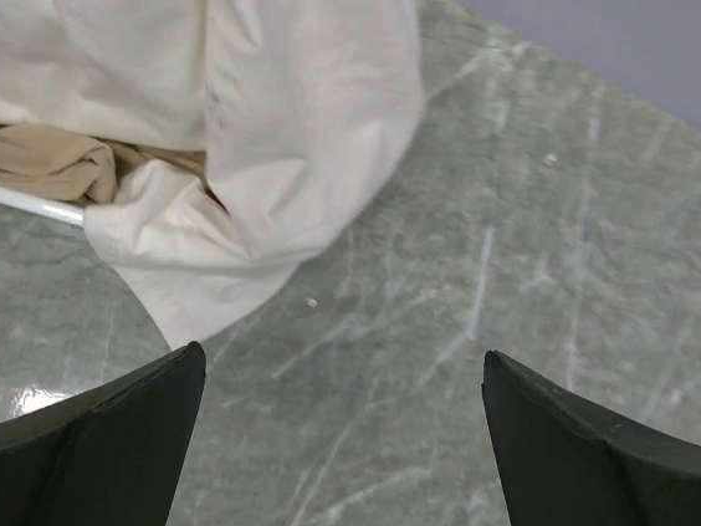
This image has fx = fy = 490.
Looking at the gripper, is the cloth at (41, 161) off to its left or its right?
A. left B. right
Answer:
A
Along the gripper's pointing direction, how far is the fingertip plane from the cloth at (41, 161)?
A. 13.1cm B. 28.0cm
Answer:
A
